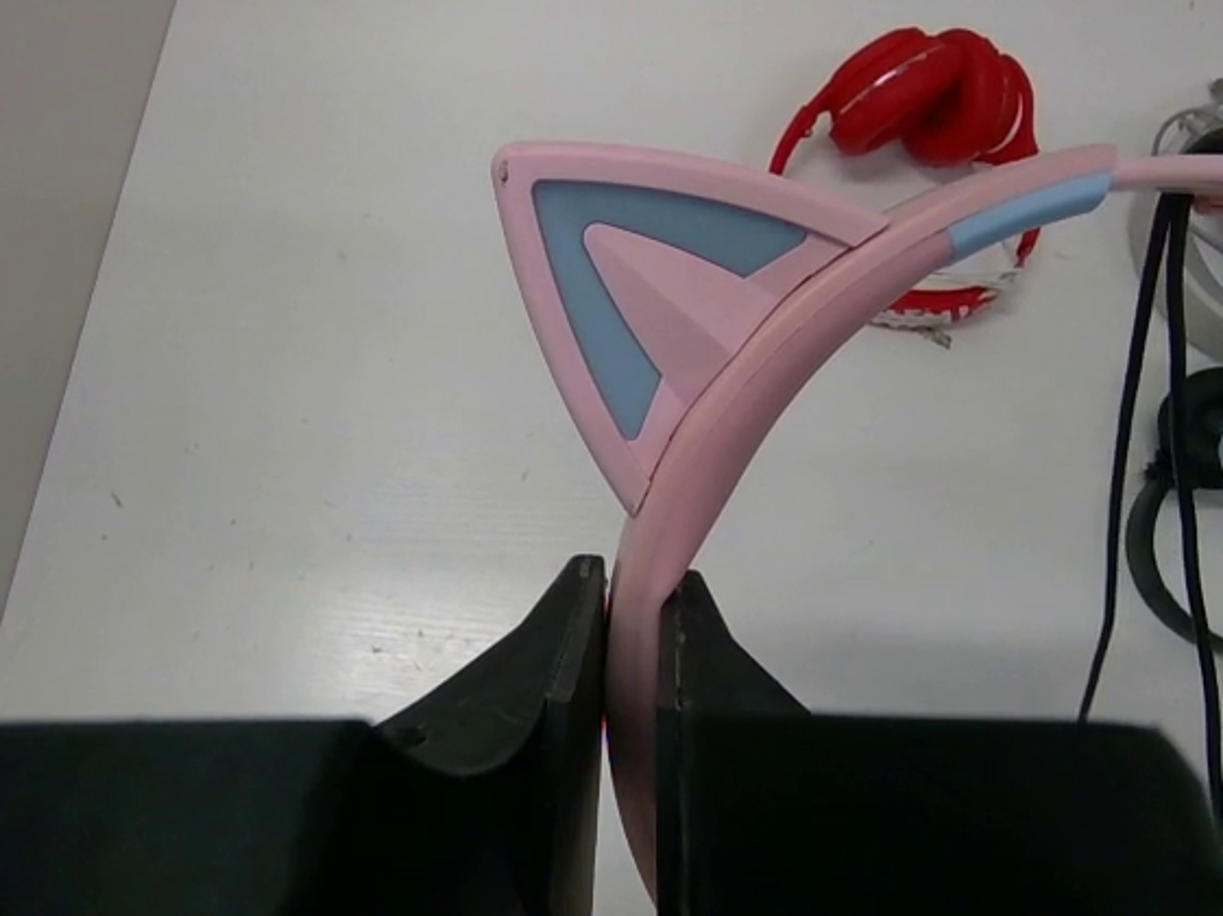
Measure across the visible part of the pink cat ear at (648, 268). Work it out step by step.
Actual size ≈ 3.9 cm
Edges: (509, 146), (738, 347)
Apparent size = √((738 − 509)² + (347 − 146)²) = 305 px
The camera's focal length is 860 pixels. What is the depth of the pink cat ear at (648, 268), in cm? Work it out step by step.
Depth = focal length × actual size ÷ apparent size = 860 × 3.9 ÷ 305 = 11.0 cm
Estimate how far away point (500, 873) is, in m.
0.056
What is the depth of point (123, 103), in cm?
56.1
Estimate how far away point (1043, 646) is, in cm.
50.2
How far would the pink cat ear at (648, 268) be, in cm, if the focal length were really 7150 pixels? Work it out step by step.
Depth = focal length × actual size ÷ apparent size = 7150 × 3.9 ÷ 305 = 91.4 cm
